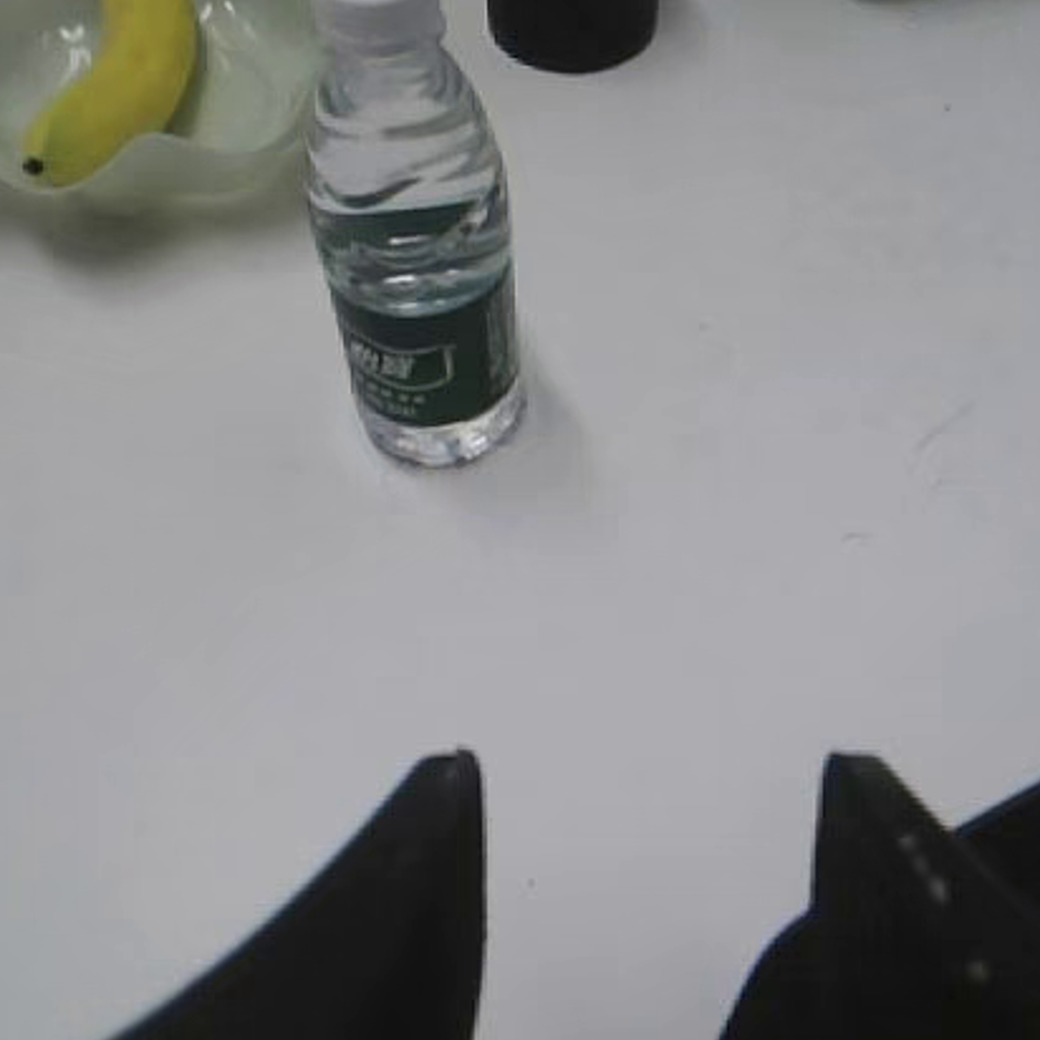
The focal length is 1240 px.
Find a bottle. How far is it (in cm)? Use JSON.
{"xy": [407, 177], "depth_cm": 33.7}
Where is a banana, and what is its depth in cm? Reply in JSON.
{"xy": [140, 76], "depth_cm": 50.0}
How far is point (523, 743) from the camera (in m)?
0.379
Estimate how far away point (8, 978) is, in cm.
33.7
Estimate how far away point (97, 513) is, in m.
0.425
